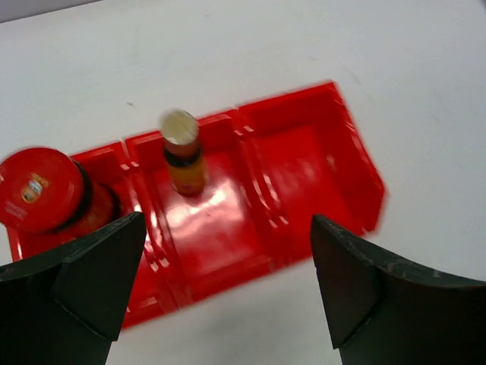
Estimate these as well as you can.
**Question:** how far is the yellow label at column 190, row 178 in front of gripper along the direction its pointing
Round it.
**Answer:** About 11 cm

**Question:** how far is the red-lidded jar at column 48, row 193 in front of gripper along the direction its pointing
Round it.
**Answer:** About 5 cm

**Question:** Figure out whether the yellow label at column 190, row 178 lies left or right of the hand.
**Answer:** Left

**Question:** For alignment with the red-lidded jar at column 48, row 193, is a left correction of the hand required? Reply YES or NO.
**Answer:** YES

